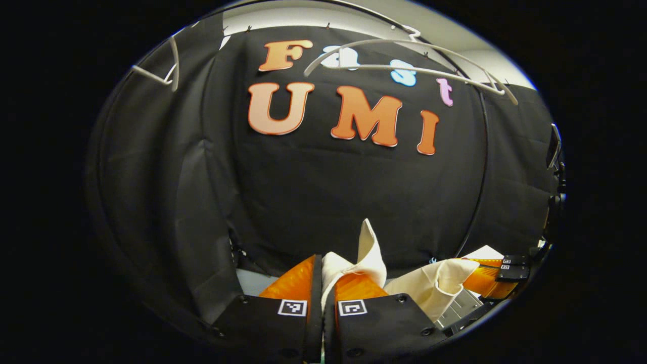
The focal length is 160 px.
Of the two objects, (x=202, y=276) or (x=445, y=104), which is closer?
(x=202, y=276)

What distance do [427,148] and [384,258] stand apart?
85.5cm

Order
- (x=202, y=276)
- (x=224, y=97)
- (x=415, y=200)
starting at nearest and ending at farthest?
(x=202, y=276) < (x=224, y=97) < (x=415, y=200)

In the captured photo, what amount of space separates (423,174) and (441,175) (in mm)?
116

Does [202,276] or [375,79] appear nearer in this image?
[202,276]

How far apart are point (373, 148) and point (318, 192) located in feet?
1.240

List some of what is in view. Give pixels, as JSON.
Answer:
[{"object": "bare white hanger", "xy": [409, 68]}, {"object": "cream garment", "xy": [364, 255]}]

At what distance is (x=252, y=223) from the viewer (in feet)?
3.004

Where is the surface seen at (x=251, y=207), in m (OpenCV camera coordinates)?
(-0.412, 0.151, 0.874)

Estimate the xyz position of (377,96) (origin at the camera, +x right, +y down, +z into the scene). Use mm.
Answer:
(287, -517, 686)

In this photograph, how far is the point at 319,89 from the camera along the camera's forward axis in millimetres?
661

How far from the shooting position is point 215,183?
73.2 cm

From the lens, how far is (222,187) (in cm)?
78.5

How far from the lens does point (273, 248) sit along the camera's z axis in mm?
979

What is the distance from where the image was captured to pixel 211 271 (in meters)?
0.558

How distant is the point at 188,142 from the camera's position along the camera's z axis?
0.540 meters

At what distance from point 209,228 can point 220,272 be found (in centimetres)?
28.2

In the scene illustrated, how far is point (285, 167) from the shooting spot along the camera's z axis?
2.585 feet
